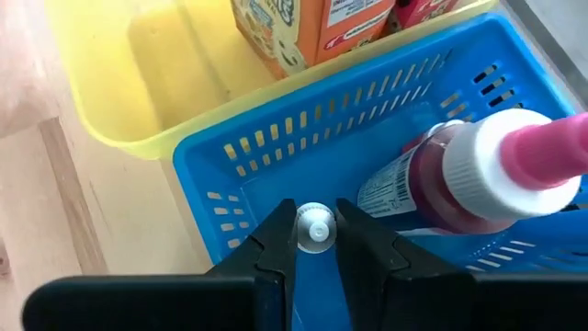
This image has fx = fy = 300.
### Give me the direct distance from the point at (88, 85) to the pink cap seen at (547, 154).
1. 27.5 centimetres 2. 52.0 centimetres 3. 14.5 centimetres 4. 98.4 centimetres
3

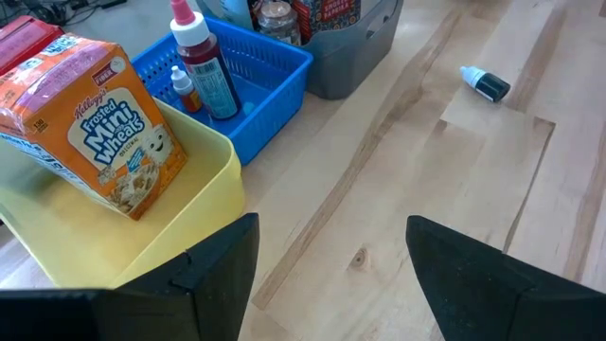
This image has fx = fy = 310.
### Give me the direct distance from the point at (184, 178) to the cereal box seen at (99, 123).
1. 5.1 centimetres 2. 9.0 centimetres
2

